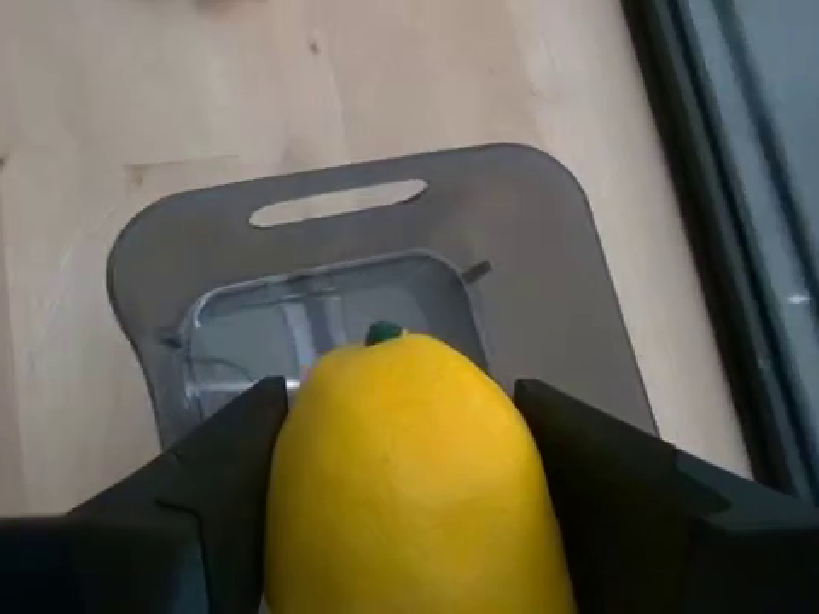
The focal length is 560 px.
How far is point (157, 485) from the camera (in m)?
0.06
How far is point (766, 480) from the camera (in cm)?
24.4
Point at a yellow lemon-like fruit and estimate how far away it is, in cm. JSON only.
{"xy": [413, 529], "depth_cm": 7.2}
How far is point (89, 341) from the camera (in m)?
0.21
